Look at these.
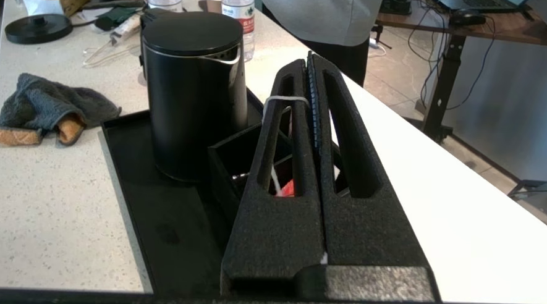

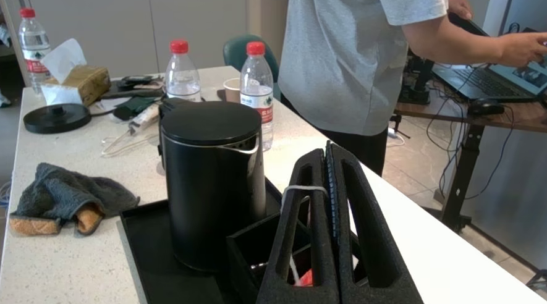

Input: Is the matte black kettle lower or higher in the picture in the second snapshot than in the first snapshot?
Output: lower
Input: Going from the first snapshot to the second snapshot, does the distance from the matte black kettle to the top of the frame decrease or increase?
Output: increase
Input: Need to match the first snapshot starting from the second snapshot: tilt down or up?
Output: down
